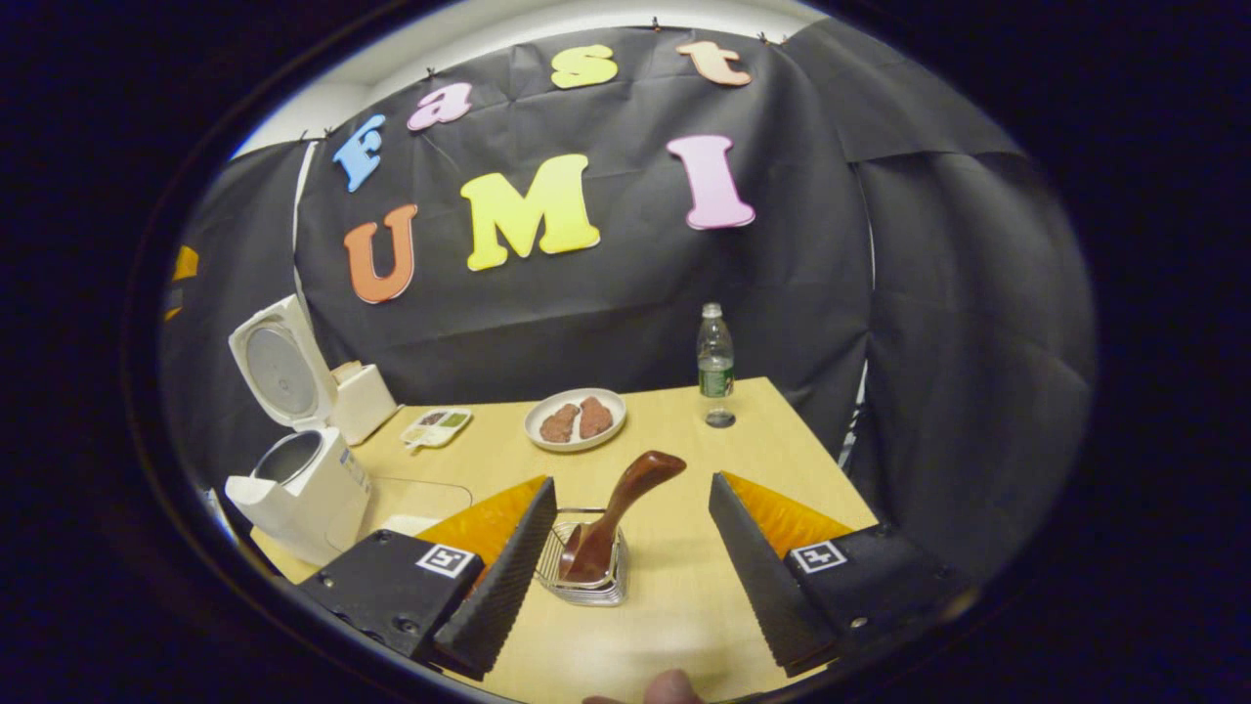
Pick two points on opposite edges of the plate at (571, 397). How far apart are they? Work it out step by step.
Physical span: about 19.7 cm
Edge pixels: (525, 431), (625, 409)
Apparent span = sqrt((625 - 525)^2 + (431 - 409)^2) = 102 px
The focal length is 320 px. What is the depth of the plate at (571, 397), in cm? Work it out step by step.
Depth = focal length * physical span / apparent span = 320 * 19.7 / 102 = 61.8 cm
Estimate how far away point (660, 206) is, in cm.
65.2
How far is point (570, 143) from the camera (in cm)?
61.8
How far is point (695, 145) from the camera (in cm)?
59.4
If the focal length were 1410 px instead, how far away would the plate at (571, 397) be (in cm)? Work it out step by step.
Depth = focal length * physical span / apparent span = 1410 * 19.7 / 102 = 272.3 cm
